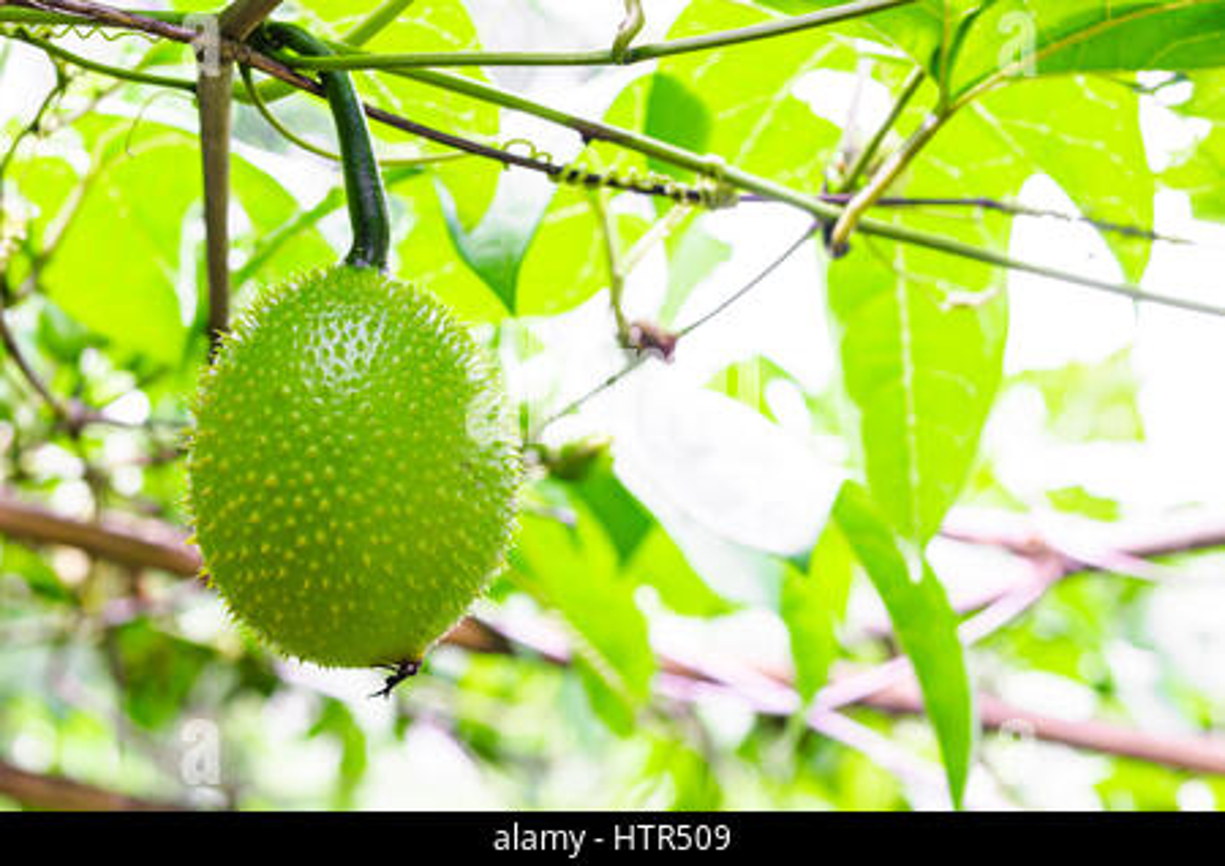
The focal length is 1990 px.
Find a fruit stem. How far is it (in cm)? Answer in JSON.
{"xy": [349, 151], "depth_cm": 61.3}
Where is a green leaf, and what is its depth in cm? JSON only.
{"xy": [918, 630], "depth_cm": 77.0}
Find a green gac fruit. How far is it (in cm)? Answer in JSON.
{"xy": [352, 469], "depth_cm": 58.7}
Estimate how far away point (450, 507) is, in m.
0.596
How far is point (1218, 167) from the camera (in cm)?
79.2
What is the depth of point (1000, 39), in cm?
68.7
